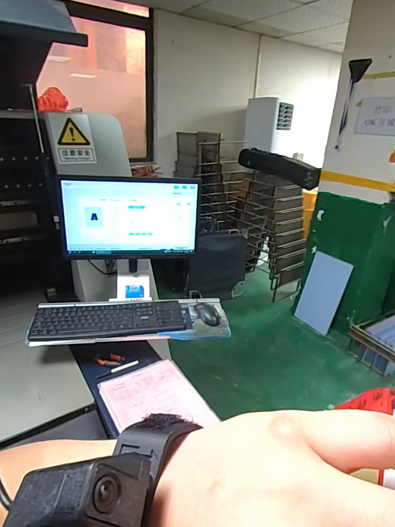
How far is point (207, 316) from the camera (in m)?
1.067
